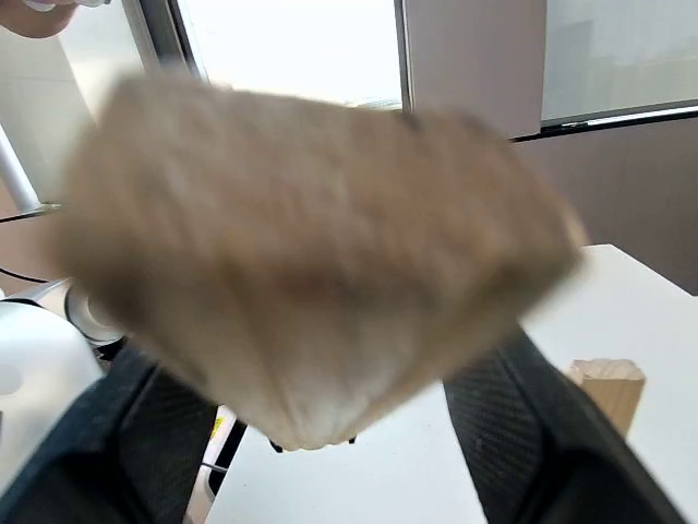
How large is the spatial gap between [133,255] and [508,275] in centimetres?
6.3

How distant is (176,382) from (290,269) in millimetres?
37

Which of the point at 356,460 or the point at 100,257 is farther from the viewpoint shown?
the point at 356,460

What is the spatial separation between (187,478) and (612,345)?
65.6cm

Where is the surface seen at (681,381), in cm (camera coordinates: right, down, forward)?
(46.7, 13.8, 44.7)

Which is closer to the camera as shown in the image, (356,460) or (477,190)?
(477,190)

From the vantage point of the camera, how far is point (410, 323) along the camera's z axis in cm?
6.1

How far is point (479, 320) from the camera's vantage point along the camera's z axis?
0.208 ft

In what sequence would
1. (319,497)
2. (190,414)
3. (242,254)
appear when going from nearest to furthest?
(242,254) < (190,414) < (319,497)

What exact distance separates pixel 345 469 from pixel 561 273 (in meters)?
0.430

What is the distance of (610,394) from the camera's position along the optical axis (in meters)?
0.197

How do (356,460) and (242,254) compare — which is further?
(356,460)

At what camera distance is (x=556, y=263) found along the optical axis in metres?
0.061

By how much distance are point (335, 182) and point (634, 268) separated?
36.23 inches

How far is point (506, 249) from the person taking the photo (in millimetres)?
58

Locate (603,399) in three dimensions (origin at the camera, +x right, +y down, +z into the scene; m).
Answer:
(0.158, 0.071, 0.198)

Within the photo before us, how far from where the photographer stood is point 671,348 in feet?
1.640

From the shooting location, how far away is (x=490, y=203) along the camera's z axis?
2.38 inches

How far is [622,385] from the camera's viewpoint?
195 millimetres

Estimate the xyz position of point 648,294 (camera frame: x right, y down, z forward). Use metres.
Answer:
(0.588, 0.026, 0.628)

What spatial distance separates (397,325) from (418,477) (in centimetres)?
40.9

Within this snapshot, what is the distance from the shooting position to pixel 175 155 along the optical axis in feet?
0.188

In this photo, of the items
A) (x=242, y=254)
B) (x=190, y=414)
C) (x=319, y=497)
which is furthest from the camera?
(x=319, y=497)
